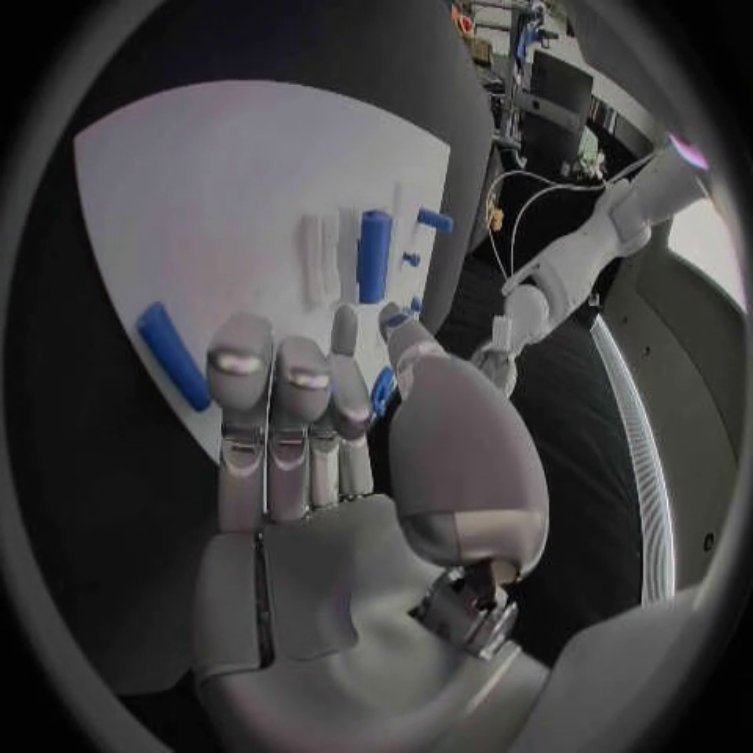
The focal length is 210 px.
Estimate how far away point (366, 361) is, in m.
0.28
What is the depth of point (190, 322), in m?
0.08
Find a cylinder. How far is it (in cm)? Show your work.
Position in the image: (372, 256)
Edge pixels: (358, 255), (388, 259)
Apparent span = sqrt((388 - 358)**2 + (259 - 255)**2) = 30 px
Real span ~ 2.3 cm
Distance = focal length * real span / apparent span = 210 * 2.3 / 30 = 16.1 cm
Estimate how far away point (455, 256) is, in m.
0.52
